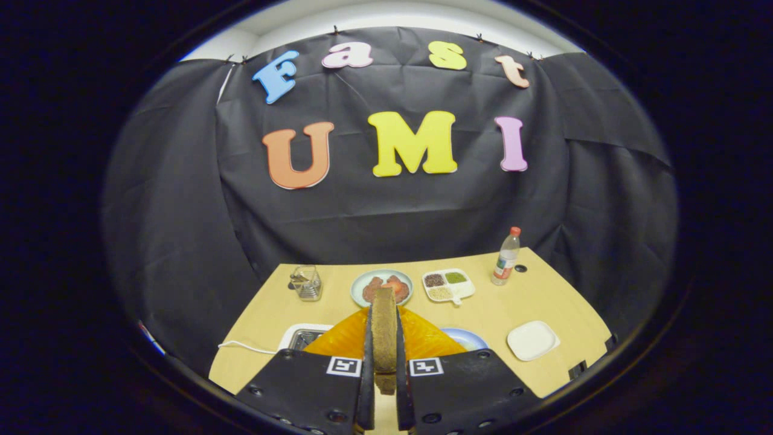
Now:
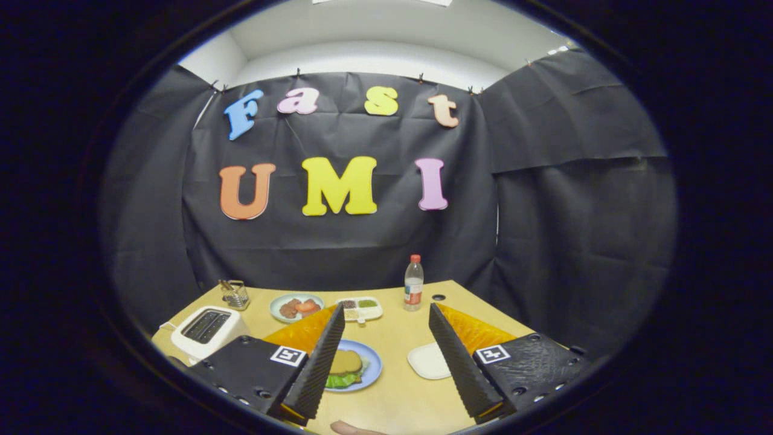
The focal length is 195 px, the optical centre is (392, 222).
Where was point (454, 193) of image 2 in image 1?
[531, 154]
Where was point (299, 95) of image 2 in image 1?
[346, 49]
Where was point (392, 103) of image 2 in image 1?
[459, 58]
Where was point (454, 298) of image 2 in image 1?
[534, 269]
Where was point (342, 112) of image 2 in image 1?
[404, 64]
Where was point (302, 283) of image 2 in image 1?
[377, 253]
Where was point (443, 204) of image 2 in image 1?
[524, 166]
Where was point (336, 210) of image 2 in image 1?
[412, 169]
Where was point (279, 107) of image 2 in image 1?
[324, 63]
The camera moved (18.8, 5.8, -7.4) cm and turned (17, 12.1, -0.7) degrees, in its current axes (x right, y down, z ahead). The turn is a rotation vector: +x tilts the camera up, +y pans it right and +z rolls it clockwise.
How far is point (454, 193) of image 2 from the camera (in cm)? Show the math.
Match in image 1: (531, 154)
Lens distortion: too large to triangulate
Depth by eye ≈ 102.4 cm
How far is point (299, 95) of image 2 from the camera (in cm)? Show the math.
Match in image 1: (346, 49)
Lens distortion: too large to triangulate
Depth by eye ≈ 76.9 cm
